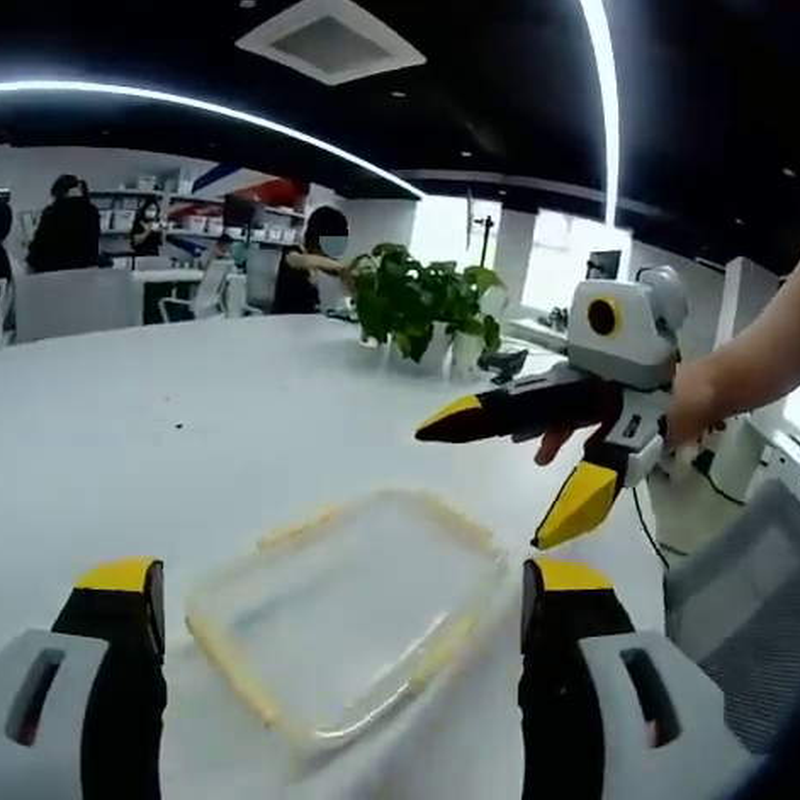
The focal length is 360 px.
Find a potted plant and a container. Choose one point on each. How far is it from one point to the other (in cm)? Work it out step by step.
Potted plant: pixel (422, 299), depth ≈ 72.3 cm
Container: pixel (347, 622), depth ≈ 21.4 cm
Offset in the image plane ≈ 38.2 cm
Depth offset = 72.3 - 21.4 = 50.9 cm
Total distance = sqrt(offset in the image plane^2 + depth offset^2) = sqrt(38.2^2 + 50.9^2) = 63.6 cm
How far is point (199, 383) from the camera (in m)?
0.567
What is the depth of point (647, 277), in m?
0.184
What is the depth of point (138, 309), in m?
2.357
